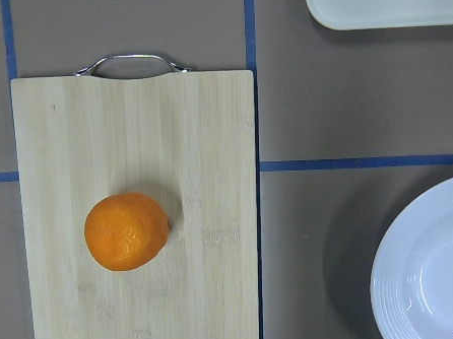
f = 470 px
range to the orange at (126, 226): 41.9 cm.
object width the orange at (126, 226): 7.6 cm.
